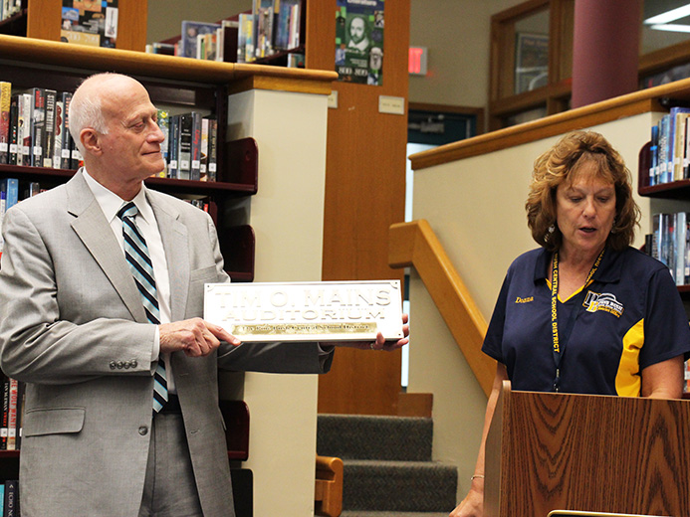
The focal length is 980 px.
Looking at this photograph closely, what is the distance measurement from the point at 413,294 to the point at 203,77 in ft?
7.53

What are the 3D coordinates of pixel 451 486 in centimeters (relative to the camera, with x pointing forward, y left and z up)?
(512, -56, -120)

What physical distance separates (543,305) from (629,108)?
2083mm

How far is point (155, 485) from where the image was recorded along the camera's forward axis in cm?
219

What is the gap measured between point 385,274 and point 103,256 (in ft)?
14.6

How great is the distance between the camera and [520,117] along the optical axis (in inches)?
381

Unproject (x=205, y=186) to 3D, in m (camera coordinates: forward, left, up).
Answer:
(3.81, 0.54, 0.28)

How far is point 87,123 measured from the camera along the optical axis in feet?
7.77

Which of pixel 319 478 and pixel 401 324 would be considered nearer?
pixel 401 324

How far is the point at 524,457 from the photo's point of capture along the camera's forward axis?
167 centimetres

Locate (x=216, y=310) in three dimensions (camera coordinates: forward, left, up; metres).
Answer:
(2.19, 0.29, -0.12)

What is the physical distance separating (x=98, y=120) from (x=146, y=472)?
0.85 metres

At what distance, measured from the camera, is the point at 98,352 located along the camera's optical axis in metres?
2.12

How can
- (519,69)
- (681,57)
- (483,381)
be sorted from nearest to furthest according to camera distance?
(483,381) → (681,57) → (519,69)

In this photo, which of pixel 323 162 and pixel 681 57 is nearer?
pixel 323 162

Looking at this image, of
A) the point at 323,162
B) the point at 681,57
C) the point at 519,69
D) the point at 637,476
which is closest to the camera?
the point at 637,476

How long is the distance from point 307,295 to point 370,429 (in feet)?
10.5

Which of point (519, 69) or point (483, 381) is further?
point (519, 69)

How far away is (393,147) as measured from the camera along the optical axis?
22.3ft

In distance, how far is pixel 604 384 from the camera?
7.42 feet

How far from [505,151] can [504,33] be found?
5.02m

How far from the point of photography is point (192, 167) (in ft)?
12.8

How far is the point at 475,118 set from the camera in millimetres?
9886
